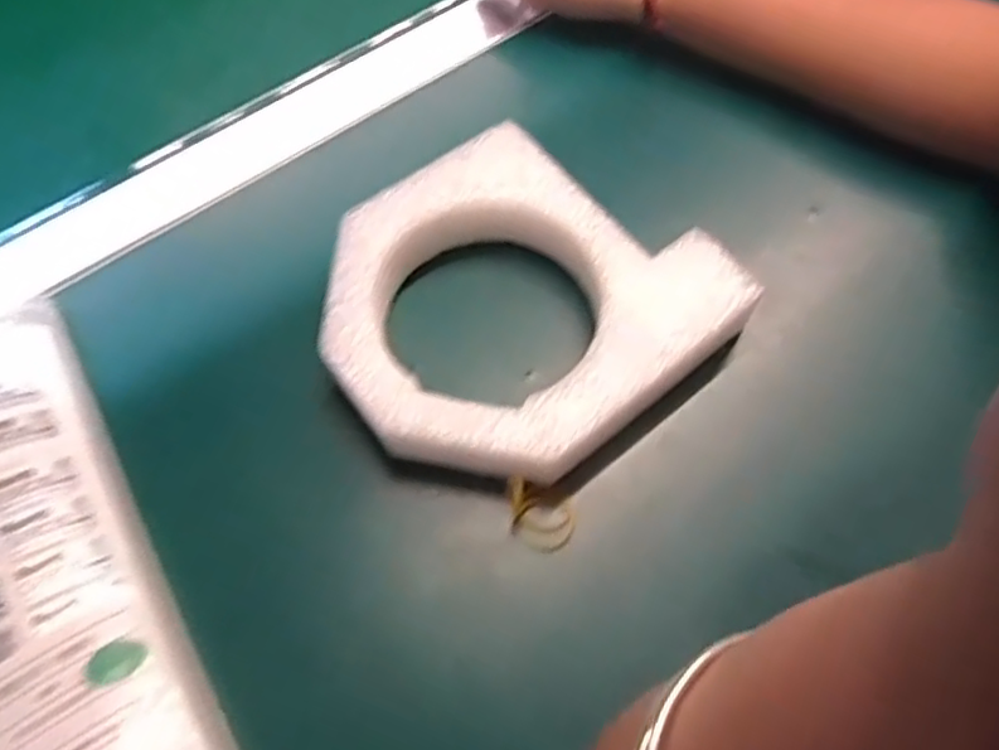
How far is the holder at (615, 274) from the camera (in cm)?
34.2
